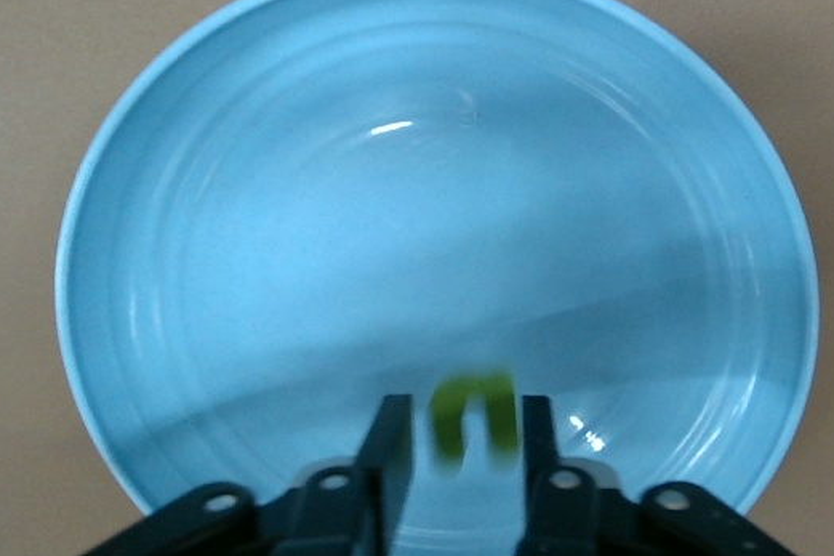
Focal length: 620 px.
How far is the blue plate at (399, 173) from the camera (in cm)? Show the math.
True span ≈ 18.8 cm
Edges: (58, 264), (812, 264)
Span in the image = 812 − 58 = 754 px
Depth = focal length × true span / span in the image = 620 × 18.8 / 754 = 15.5 cm
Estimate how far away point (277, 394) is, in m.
0.184
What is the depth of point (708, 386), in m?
0.179
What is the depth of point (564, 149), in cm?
16.7
